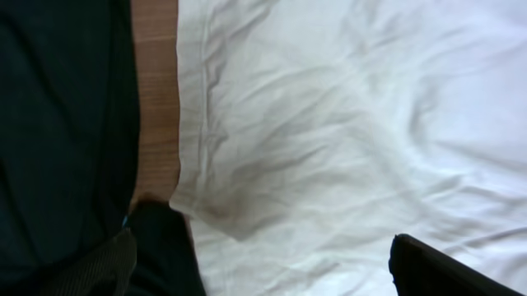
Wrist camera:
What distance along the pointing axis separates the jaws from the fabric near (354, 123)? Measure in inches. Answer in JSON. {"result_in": 7.7}
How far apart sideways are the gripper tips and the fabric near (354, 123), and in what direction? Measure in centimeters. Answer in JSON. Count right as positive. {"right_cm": 9.5}
